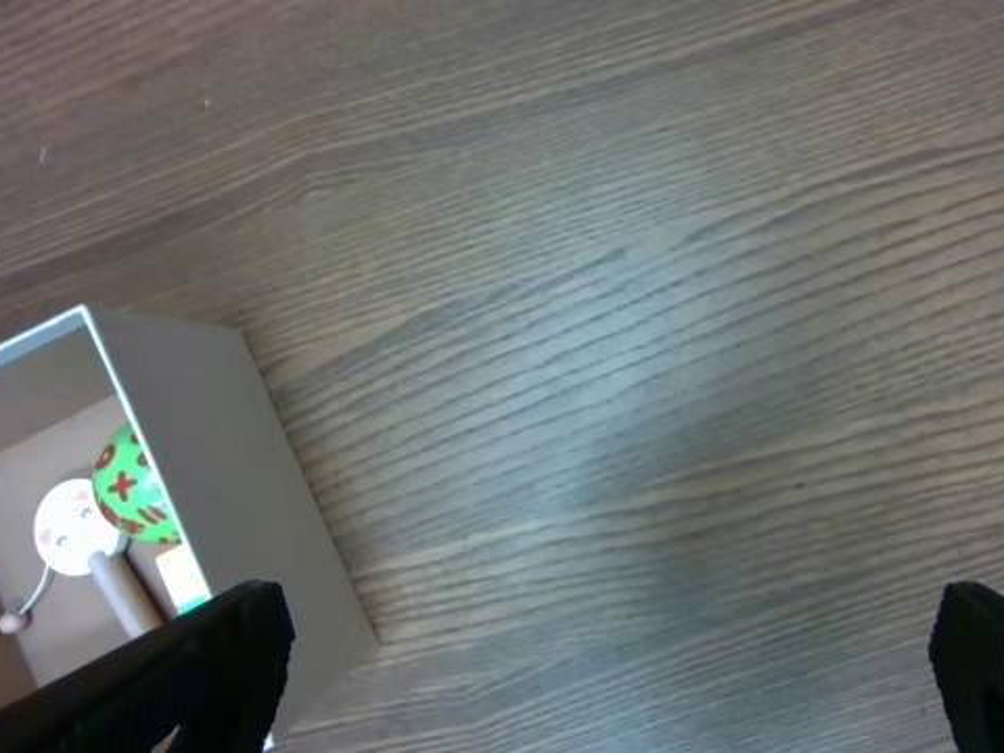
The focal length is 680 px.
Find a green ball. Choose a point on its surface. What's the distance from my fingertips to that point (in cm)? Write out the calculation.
Where the fingertips would meet: at (599, 623), depth ~ 9.5 cm
Green ball: at (130, 498), depth ~ 29.7 cm
Forward = object depth - fingertip depth = 29.7 - 9.5 = 20.2 cm
Right of the fingertips ~ -20.8 cm
Down from the fingertips ~ 2.0 cm
Straight-line distance = sqrt(forward**2 + right**2 + down**2) = sqrt(20.2**2 + (-20.8)**2 + 2.0**2) = 29.1 cm
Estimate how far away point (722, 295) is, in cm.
34.8
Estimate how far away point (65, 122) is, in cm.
37.7
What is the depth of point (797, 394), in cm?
34.4
